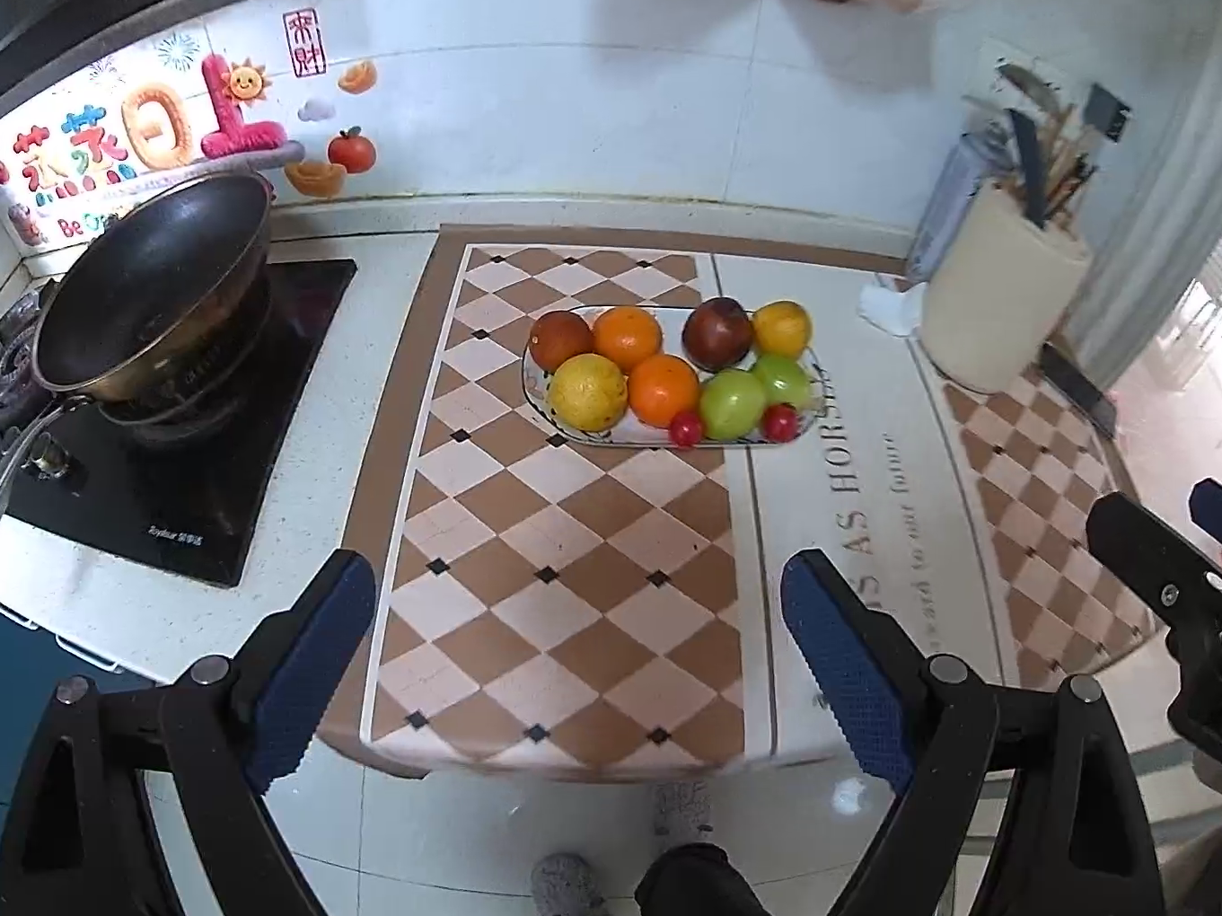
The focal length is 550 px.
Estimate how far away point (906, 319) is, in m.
0.548
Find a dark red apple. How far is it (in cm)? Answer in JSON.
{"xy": [717, 330], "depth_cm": 46.6}
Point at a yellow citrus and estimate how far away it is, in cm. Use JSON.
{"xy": [587, 391], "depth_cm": 42.2}
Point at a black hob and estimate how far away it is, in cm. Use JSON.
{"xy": [150, 454], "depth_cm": 43.8}
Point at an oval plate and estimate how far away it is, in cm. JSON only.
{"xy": [626, 438], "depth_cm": 45.7}
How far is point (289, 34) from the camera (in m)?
0.437
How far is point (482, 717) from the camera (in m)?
0.330
